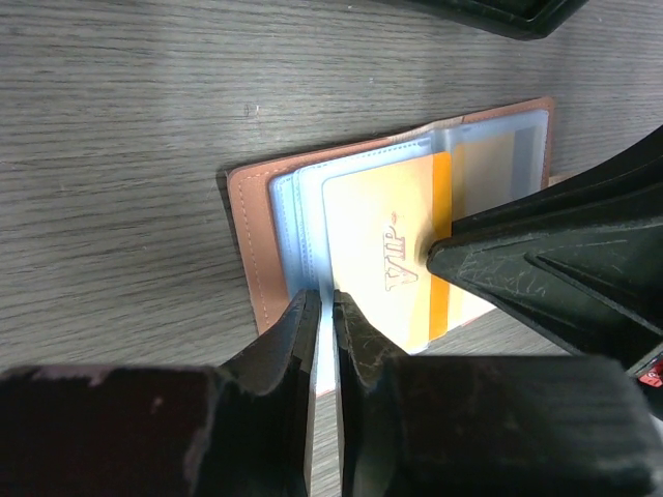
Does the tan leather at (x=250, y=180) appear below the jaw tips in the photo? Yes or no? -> no
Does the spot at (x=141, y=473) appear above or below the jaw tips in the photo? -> below
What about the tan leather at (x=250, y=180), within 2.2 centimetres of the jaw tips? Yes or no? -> no
